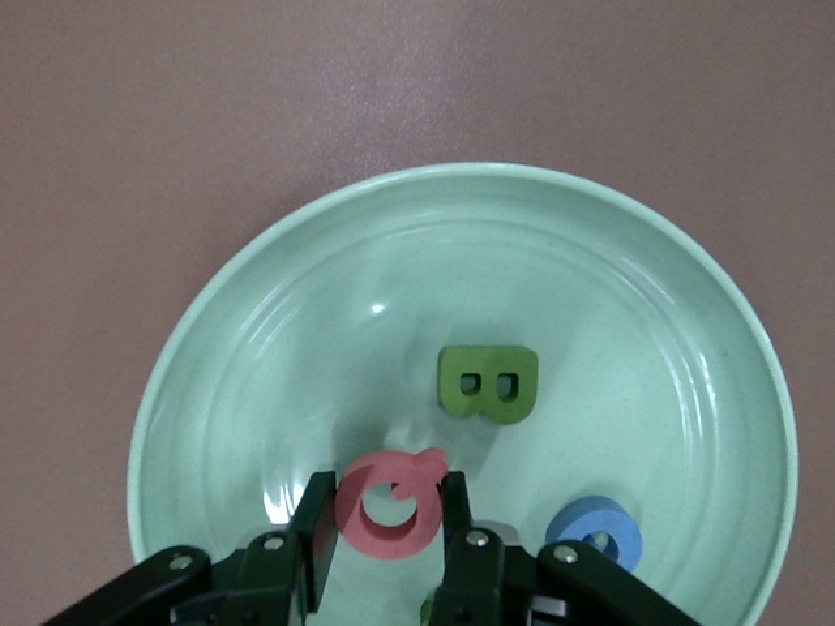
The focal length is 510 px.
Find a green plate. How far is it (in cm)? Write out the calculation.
Location: (296, 368)
Edge pixels: (168, 344), (793, 415)
Size in pixels = sqrt((793 - 168)^2 + (415 - 344)^2) = 629 px
Physical size: about 18.0 cm
Distance = focal length * physical size / size in pixels = 510 * 18.0 / 629 = 14.6 cm
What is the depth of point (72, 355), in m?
0.161
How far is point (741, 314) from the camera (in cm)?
14.3
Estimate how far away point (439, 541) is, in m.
0.174
